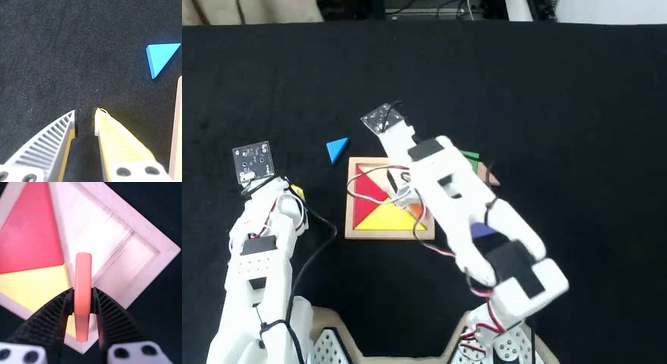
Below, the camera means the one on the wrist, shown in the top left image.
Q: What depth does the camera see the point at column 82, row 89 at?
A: 16.2 cm
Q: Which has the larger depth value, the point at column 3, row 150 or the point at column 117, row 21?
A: the point at column 117, row 21
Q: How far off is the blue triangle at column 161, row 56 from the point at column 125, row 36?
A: 4.2 cm
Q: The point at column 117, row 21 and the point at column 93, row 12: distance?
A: 2.8 cm
